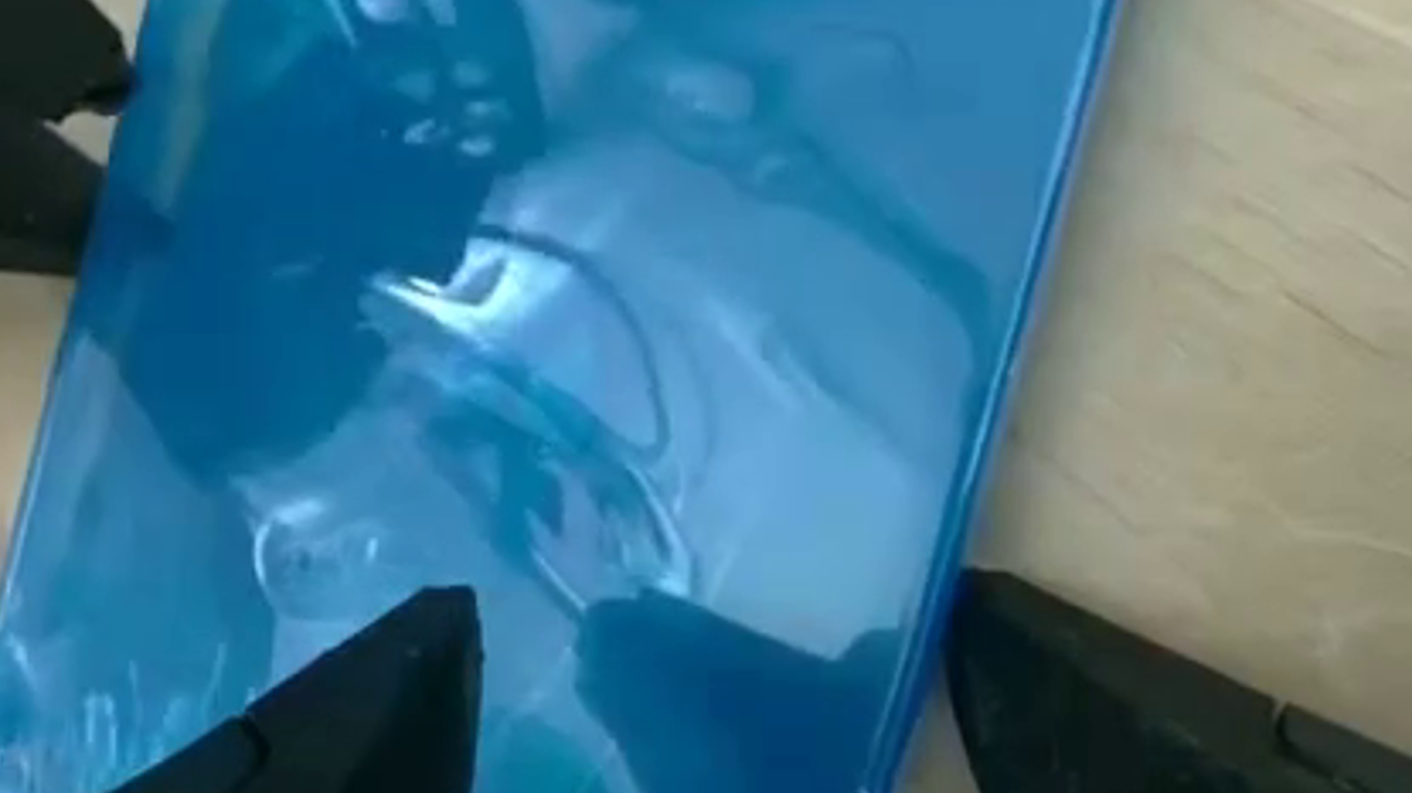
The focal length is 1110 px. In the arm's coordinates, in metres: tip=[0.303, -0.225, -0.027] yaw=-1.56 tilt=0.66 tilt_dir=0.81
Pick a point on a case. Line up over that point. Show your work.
Case: at (600, 301)
Going straight down, the gripper lands at: (727, 603)
Offset right in the image ≈ -0.017 m
Offset up in the image ≈ 0.034 m
Image right, in the arm's axes = (cos(yaw), sin(yaw)) = (cos(-1.56), sin(-1.56)) = (0.011, -1.000)
Image up, in the arm's axes = (-sin(yaw), cos(yaw)) = (1.000, 0.011)
Move = offset right · image right + offset up · image up = -0.017 · (0.011, -1.000) + 0.034 · (1.000, 0.011) = (0.034, 0.017) m
New position = tip + move = (0.303, -0.225) + (0.034, 0.017) = (0.337, -0.208) m
Length of the move = √(0.034² + 0.017²) = 0.038 m
Lined up already (within 0.02 m)? 0.038 ≥ 0.02, so no
